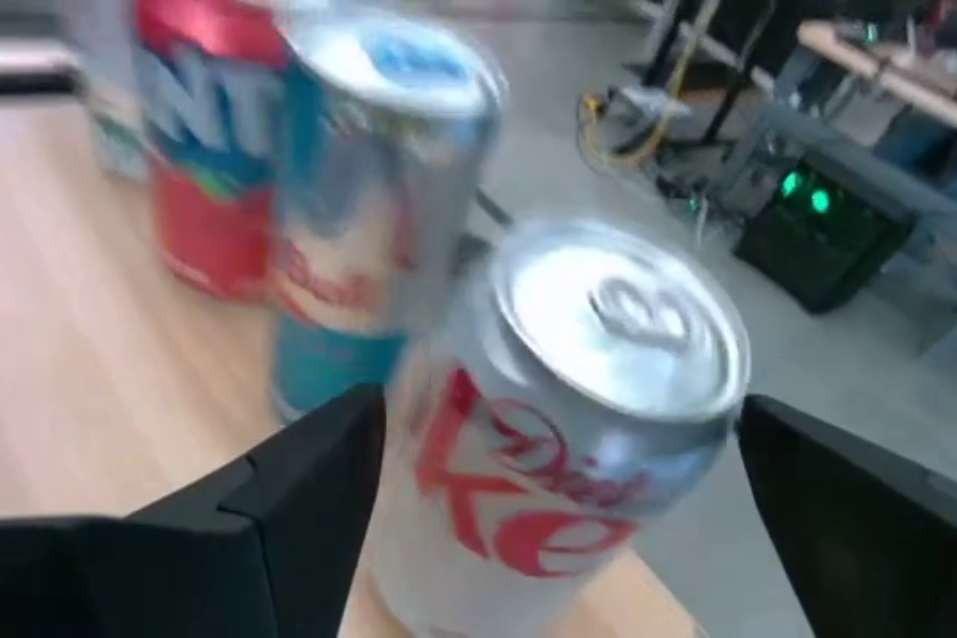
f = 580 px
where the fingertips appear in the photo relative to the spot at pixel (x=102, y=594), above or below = Above
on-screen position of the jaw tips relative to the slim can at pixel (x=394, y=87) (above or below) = Below
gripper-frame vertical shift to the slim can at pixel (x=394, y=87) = Up 60 mm
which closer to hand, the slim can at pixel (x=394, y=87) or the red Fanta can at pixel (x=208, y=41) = The slim can
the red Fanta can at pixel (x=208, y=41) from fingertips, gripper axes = Left 99 mm / up 73 mm / forward 81 mm
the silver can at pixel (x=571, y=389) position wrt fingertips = Left 2 mm / up 13 mm / back 12 mm
